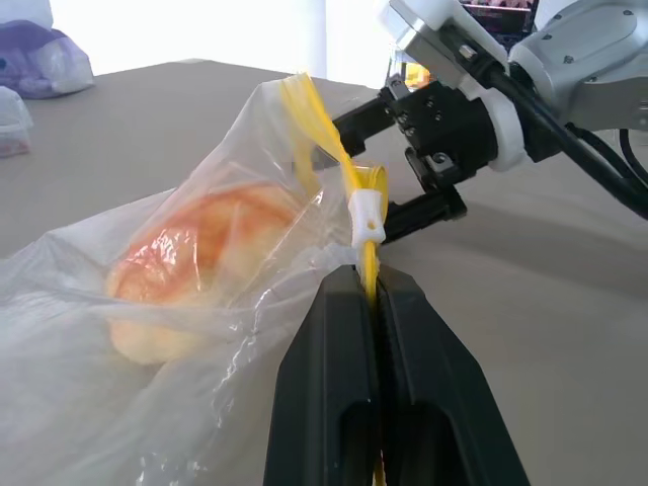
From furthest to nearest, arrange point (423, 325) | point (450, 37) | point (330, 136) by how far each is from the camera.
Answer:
point (450, 37) → point (330, 136) → point (423, 325)

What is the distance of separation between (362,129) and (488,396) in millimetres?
190

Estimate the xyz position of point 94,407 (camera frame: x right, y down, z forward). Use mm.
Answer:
(-93, 65, 160)

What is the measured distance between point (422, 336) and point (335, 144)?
6.7cm

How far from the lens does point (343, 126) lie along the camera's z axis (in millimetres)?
224

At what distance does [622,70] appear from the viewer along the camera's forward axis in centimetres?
19.4

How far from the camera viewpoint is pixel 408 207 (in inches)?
8.54

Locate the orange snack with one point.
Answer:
(193, 254)

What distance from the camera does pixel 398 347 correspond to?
6.6 centimetres

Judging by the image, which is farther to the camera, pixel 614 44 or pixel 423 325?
pixel 614 44

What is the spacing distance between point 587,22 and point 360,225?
0.655 feet

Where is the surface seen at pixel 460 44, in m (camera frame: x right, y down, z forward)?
(0.063, -0.093, 0.183)

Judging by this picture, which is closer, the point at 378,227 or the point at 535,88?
the point at 378,227

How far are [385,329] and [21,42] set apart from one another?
66.8cm

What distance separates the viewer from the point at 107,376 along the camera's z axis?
6.34 inches

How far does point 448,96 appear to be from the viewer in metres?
0.200

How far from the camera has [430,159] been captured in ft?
0.667

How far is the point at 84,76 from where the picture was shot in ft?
1.958
